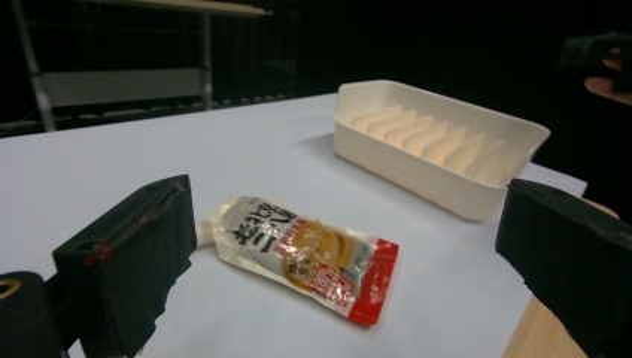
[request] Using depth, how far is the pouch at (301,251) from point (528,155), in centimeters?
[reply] 25.2
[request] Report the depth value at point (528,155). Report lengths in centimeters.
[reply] 32.6
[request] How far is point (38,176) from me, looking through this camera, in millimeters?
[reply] 314
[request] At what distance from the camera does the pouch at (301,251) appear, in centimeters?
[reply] 24.8
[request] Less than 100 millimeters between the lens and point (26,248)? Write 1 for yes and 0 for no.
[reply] 0
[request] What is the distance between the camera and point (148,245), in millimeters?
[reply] 68
